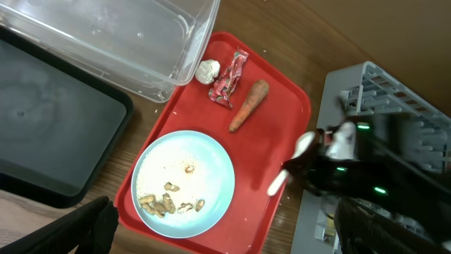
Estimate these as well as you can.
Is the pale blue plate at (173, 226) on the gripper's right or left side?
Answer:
Left.
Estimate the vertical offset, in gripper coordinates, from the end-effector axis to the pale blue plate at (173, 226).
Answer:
Down by 254 millimeters.
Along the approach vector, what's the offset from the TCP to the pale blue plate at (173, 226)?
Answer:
Approximately 206 millimeters.
